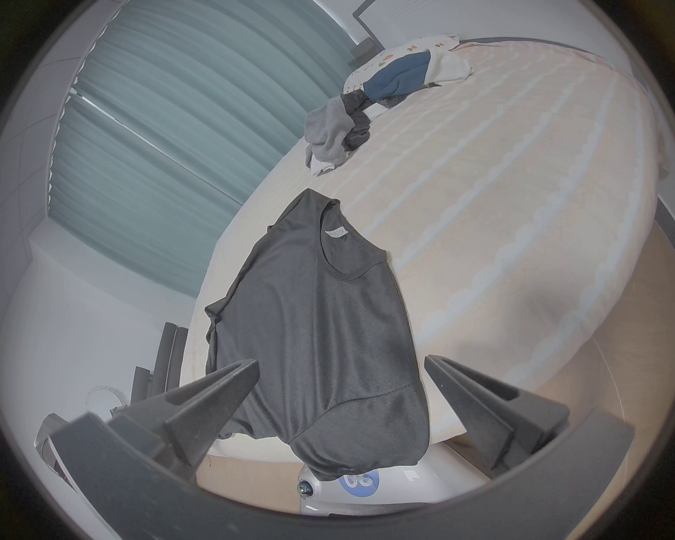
Between pixel <319, 231> and pixel <319, 371>, which is at greater depth?
Answer:
pixel <319, 231>
What depth does the camera see pixel <239, 171> at?
Answer:
1.331 metres
Can you estimate how far pixel <227, 355> is from pixel <480, 139>?
Answer:
0.622 metres
which is deeper pixel <350, 147> or pixel <281, 421>
Answer:
pixel <350, 147>
What's the distance from my viewpoint to pixel <227, 355>?
Answer:
0.363 metres
Quick one: depth of pixel <480, 139>?
Answer:
0.176 metres
